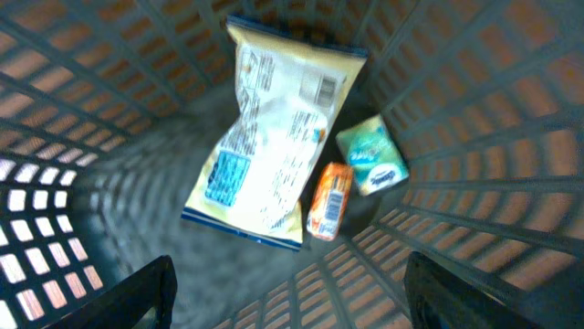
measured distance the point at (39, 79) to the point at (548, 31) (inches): 12
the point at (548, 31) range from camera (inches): 5
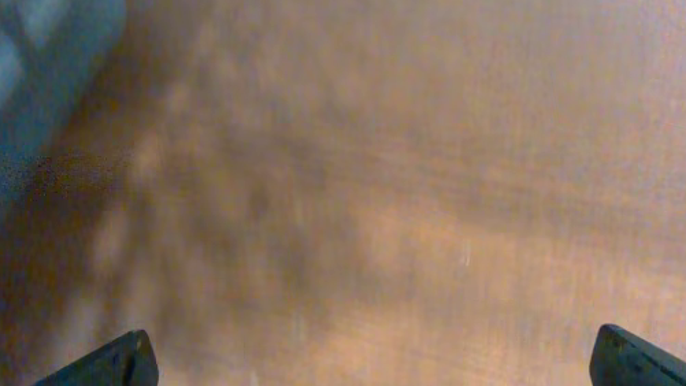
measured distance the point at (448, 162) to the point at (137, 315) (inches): 6
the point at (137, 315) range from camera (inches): 7
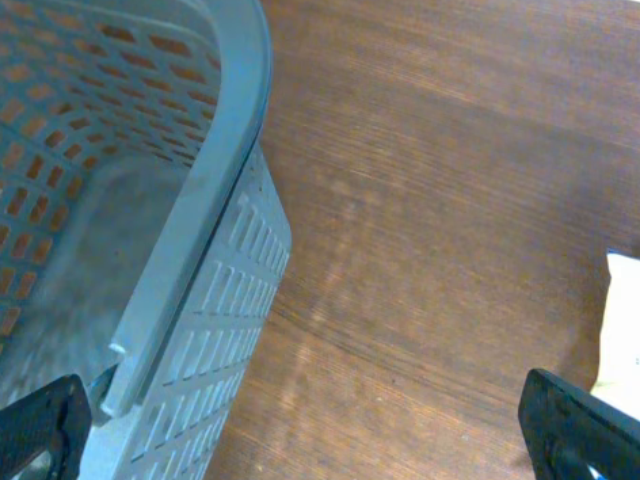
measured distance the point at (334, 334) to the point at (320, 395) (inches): 2
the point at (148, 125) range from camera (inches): 14
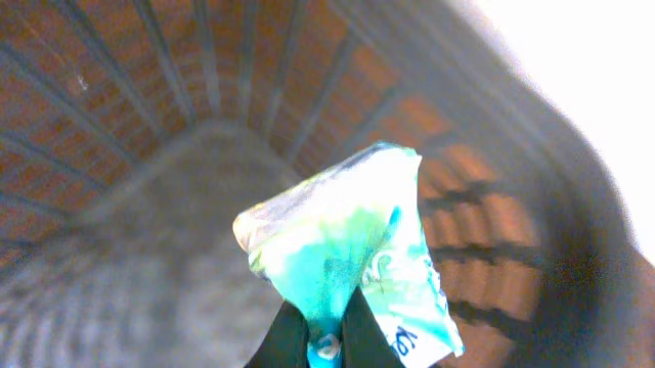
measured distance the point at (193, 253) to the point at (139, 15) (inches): 8
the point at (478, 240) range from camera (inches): 8
